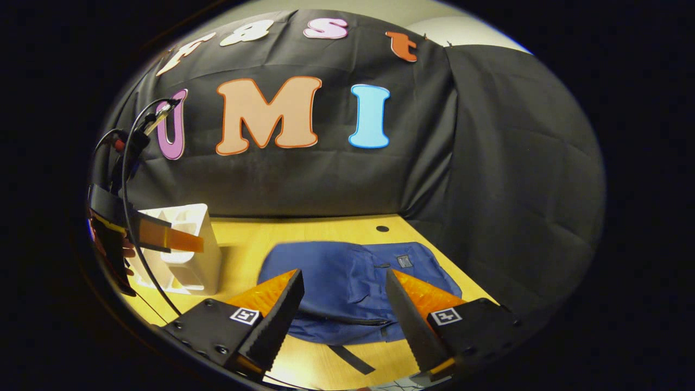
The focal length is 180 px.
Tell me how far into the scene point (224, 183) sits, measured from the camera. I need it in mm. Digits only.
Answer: 534
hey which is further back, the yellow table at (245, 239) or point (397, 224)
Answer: point (397, 224)
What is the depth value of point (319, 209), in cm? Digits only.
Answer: 69.1
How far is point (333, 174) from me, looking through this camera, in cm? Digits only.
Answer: 64.1
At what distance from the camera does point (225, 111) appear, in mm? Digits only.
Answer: 385
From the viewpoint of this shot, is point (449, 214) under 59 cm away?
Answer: no
